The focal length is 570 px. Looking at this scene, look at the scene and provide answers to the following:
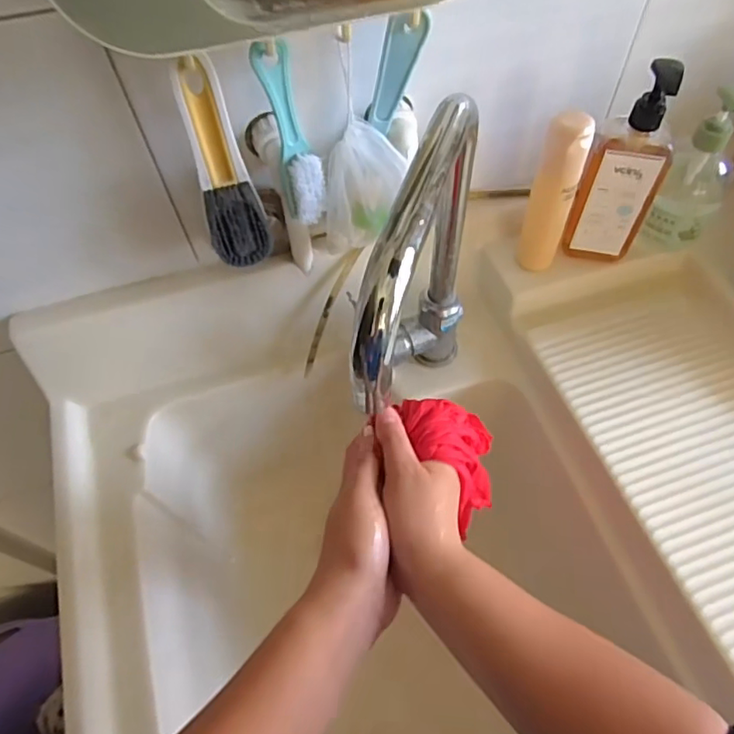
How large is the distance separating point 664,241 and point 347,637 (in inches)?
20.42

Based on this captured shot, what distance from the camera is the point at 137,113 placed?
0.436 m

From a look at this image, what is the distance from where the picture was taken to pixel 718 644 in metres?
0.420

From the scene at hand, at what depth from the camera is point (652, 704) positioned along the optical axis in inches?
10.71

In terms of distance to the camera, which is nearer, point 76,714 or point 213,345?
point 76,714

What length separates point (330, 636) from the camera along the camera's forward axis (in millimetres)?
323

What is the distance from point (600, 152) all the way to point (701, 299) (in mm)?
214

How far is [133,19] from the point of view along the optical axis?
29.5cm

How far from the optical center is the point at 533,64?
0.537 metres

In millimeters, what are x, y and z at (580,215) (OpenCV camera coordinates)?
(218, -154, 565)

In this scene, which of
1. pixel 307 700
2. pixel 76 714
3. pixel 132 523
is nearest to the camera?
pixel 307 700

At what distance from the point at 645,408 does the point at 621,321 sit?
10.5 centimetres

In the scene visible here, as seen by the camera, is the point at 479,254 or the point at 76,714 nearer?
the point at 76,714

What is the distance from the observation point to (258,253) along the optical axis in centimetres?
51.4

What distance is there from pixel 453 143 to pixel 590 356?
0.331 metres

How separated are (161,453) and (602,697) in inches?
17.86

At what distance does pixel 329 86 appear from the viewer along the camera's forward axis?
18.25 inches

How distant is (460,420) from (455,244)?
0.155 m

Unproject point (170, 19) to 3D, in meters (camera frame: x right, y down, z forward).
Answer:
(-0.102, -0.182, 0.299)

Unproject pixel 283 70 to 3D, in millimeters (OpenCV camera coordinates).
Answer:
(-59, -213, 408)

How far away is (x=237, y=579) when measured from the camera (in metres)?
0.700

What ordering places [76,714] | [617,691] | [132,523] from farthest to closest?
[132,523] > [76,714] > [617,691]

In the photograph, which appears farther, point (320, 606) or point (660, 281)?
point (660, 281)
